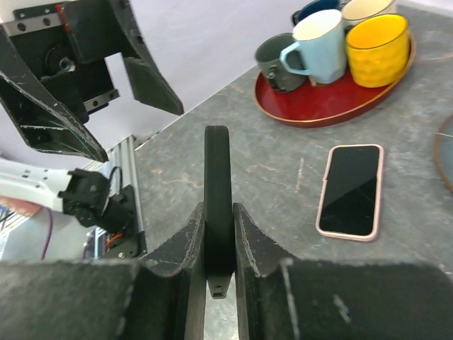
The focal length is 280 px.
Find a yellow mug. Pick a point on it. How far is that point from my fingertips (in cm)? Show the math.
Where the fingertips would meet: at (221, 209), depth ≈ 14.9 cm
Yellow mug: at (379, 46), depth ≈ 41.4 cm
Ahead = object depth - fingertip depth = 41.4 - 14.9 = 26.5 cm
Right of the fingertips ≈ 23.4 cm
Down from the fingertips ≈ -20.8 cm
Straight-line distance = √(ahead² + right² + down²) = √(26.5² + 23.4² + (-20.8)²) = 41.0 cm
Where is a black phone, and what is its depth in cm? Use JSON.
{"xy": [218, 184], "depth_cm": 12.0}
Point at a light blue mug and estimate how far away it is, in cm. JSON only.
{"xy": [318, 42], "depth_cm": 46.3}
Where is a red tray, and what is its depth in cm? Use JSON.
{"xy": [318, 117], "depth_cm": 50.4}
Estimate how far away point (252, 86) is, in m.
0.667
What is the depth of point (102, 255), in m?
0.563
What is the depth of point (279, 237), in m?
0.410
